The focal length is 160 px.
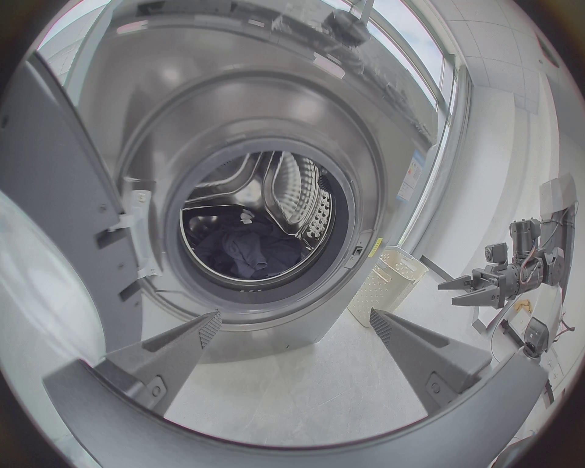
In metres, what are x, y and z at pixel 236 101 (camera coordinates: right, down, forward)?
(-0.058, -0.138, 0.130)

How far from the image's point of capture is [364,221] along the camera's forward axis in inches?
11.71

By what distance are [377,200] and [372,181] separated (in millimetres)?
44

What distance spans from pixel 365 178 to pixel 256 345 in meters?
0.498

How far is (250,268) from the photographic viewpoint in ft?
1.267

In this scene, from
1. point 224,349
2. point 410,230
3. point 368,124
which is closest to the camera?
point 368,124

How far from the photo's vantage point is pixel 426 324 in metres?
0.784

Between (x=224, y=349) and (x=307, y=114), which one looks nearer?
(x=307, y=114)

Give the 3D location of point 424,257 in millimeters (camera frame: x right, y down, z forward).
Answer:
(1899, 356, 1851)

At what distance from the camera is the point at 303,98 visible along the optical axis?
14.9 centimetres

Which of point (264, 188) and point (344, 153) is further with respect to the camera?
point (264, 188)

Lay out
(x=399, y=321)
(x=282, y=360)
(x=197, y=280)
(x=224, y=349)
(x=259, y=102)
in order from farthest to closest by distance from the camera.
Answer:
(x=282, y=360) → (x=224, y=349) → (x=197, y=280) → (x=259, y=102) → (x=399, y=321)

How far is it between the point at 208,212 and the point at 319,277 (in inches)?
15.21

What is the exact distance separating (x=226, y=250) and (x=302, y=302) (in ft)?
0.748

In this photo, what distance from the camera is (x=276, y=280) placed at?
0.377 metres

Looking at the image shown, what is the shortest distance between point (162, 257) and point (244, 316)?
20.9 centimetres

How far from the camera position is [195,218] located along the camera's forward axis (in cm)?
45.9

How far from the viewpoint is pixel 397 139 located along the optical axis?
0.706ft

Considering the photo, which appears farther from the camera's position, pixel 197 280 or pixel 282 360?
pixel 282 360

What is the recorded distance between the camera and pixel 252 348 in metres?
0.396

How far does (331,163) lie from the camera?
0.670 feet

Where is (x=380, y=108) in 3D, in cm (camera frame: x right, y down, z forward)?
(12.9, -18.3, 17.5)

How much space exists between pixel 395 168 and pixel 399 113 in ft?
0.321
